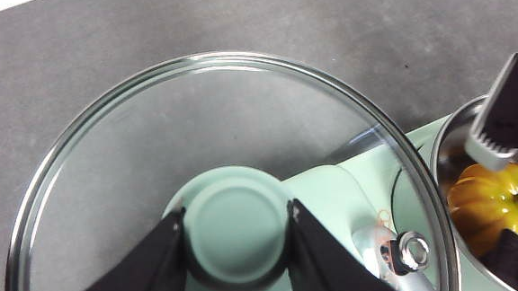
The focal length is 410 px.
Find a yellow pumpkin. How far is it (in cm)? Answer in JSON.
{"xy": [483, 198], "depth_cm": 30.4}
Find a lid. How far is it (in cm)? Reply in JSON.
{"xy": [217, 135], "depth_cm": 47.0}
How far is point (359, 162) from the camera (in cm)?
37.6
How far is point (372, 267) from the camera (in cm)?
27.2
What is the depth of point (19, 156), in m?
0.44
